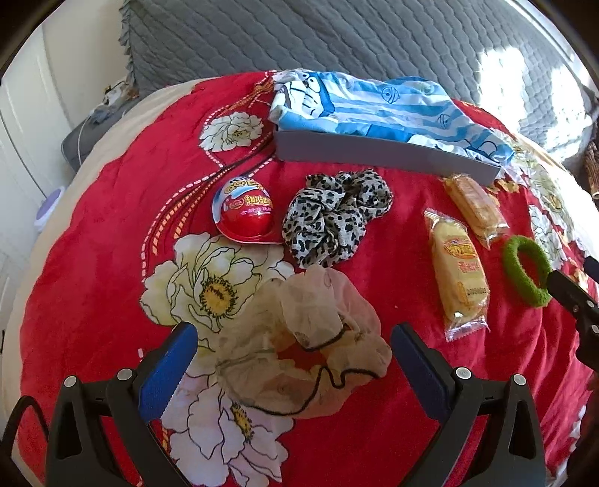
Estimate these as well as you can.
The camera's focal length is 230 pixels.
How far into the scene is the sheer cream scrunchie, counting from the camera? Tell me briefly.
Close to 11.0 centimeters.

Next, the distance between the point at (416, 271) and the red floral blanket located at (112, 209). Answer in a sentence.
My estimate is 33.5 centimeters.

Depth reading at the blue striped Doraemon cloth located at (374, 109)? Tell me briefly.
Roughly 31.9 centimeters from the viewpoint.

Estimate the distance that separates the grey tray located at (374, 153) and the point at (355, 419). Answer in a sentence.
I'd say 23.9 centimeters.

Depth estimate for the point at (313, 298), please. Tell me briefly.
Roughly 11.9 centimeters.

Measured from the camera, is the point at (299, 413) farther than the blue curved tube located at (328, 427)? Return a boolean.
I don't see any blue curved tube in this image.

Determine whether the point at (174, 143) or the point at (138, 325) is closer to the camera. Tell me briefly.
The point at (138, 325).

